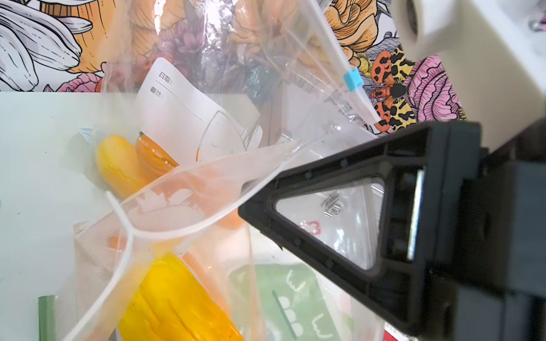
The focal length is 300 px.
Input: For this image, determine the depth of the surface at (95, 36).
Output: The surface at (95, 36) sits 42.7 centimeters from the camera.
Input: What distance separates the surface at (96, 141) from the camera?
Output: Seen from the camera, the surface at (96, 141) lies at a depth of 42.0 centimeters.
Input: The surface at (199, 48) is how far from the camera?
Output: The surface at (199, 48) has a depth from the camera of 29.1 centimeters.
Input: i need the depth for the surface at (228, 10)
Output: The scene depth at the surface at (228, 10) is 27.7 centimeters.
